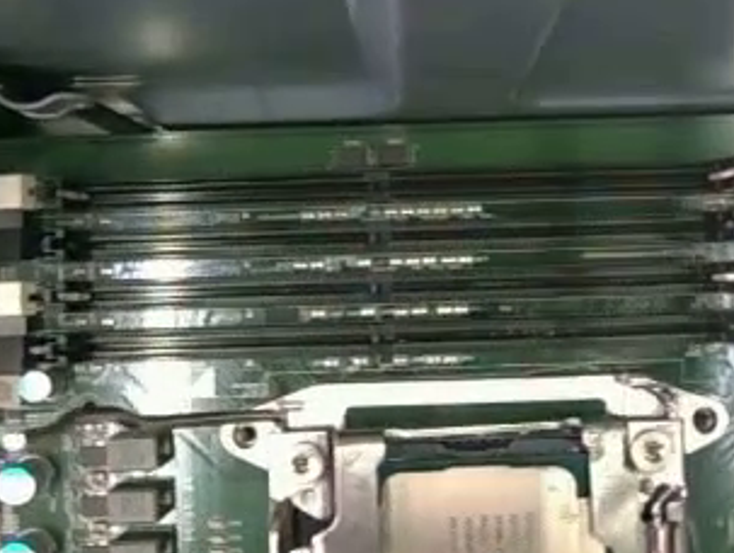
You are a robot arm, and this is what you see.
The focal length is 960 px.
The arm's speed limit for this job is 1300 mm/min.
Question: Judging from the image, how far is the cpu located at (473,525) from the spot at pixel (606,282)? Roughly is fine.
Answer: 6 cm

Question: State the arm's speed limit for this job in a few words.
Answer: 1300 mm/min

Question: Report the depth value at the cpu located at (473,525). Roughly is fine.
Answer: 19 cm

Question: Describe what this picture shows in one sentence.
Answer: A close view of a green computer motherboard with a row of long, dark memory slots above a processor held in a metal socket frame.

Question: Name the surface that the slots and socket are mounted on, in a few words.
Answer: A green circuit board

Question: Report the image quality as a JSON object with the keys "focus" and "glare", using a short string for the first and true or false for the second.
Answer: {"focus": "slightly blurry", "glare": true}

